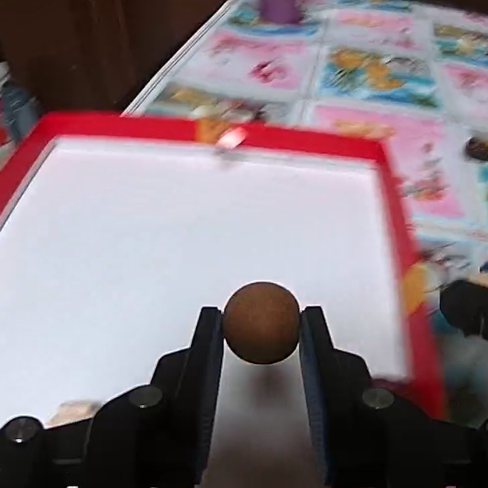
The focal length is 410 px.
Q1. Would the dark fruit @ (478, 148) need a longer hook than the brown round fruit @ (261, 322) to pull it in to the camera?
A1. yes

Q2. From the camera's view, does putting your hand on the left side of the brown round fruit @ (261, 322) and pushing move the brown round fruit @ (261, 322) toward the dark fruit @ (478, 148)?
A2. yes

Q3. If motion from the brown round fruit @ (261, 322)'s position to the dark fruit @ (478, 148)'s position continued one more equal step, would it end up to the right or left of the dark fruit @ (478, 148)?
A3. right

